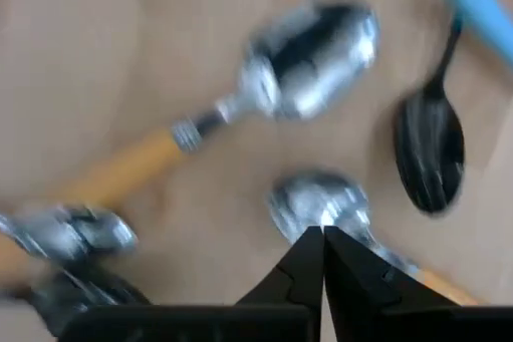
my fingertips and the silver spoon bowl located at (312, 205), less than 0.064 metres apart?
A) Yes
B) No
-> A
